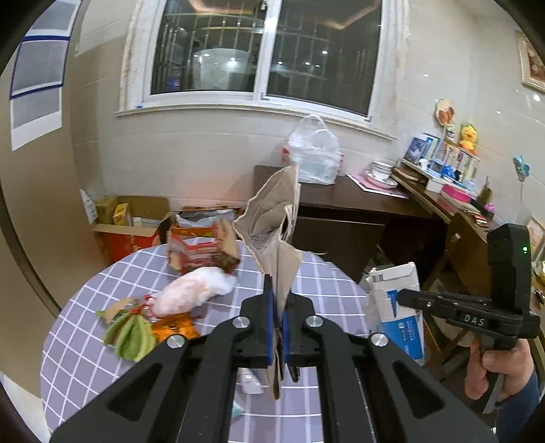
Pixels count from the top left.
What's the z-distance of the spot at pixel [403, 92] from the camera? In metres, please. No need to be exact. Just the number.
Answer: 0.86
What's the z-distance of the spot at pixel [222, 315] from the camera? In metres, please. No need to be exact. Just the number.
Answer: 0.27
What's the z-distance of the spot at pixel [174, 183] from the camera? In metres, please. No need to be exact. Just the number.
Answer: 1.10
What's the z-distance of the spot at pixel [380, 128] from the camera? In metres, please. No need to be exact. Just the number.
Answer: 1.03
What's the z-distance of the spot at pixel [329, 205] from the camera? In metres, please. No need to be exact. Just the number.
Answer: 0.77
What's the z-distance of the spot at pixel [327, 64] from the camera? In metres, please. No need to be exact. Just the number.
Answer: 0.88
